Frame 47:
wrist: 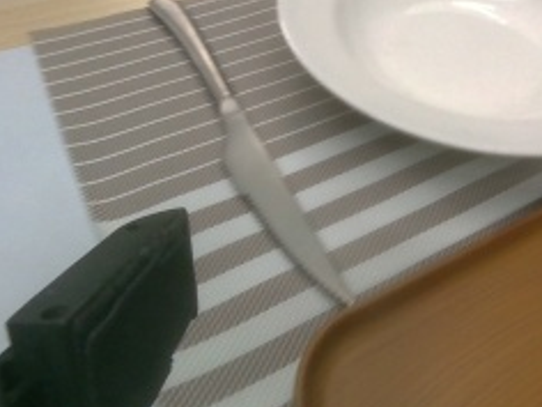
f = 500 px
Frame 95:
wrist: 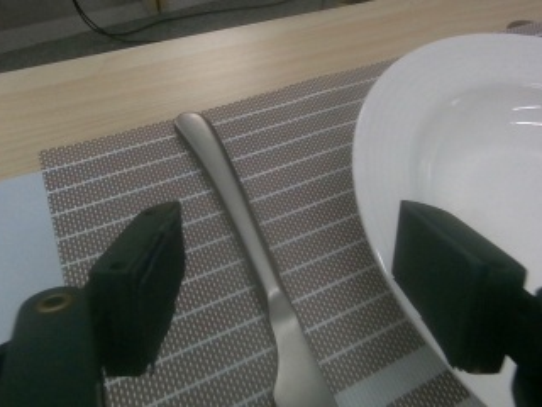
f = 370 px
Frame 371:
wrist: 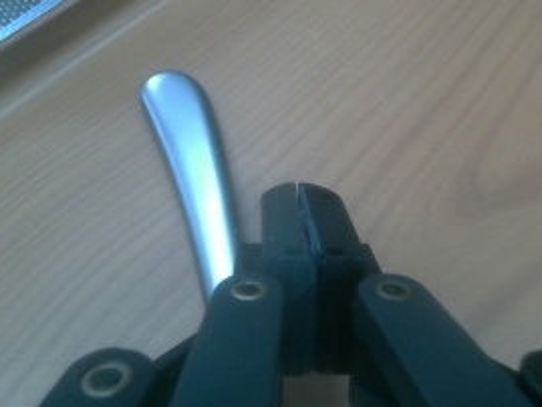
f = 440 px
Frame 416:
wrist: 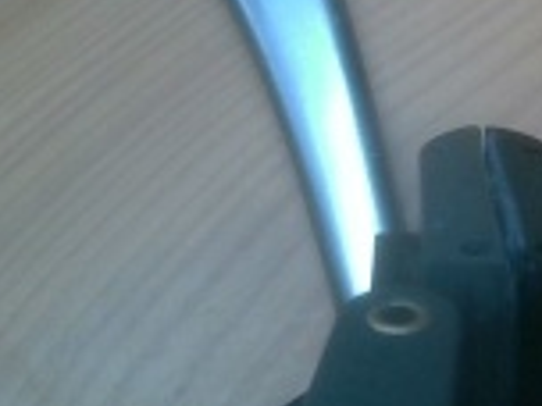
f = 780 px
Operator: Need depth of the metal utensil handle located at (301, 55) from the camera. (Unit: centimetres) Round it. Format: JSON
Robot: {"answer_cm": 12}
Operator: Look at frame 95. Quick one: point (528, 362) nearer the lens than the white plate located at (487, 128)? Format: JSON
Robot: {"answer": true}
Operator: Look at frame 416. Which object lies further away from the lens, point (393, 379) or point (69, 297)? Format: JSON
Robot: {"answer": "point (69, 297)"}
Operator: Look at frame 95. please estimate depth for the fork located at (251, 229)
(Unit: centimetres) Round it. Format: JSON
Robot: {"answer_cm": 16}
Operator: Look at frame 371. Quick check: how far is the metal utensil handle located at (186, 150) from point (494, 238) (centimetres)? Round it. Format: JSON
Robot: {"answer_cm": 9}
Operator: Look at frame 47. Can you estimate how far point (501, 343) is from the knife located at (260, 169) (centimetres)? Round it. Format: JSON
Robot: {"answer_cm": 13}
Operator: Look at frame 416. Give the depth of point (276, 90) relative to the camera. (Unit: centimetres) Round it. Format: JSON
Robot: {"answer_cm": 12}
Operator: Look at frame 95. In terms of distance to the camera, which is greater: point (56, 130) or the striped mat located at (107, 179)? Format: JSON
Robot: {"answer": "point (56, 130)"}
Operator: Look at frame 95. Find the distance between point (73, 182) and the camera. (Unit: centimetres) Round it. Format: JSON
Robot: {"answer_cm": 17}
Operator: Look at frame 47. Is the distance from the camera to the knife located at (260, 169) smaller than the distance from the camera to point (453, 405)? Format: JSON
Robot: {"answer": false}
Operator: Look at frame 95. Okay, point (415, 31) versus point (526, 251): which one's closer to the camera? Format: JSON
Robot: {"answer": "point (526, 251)"}
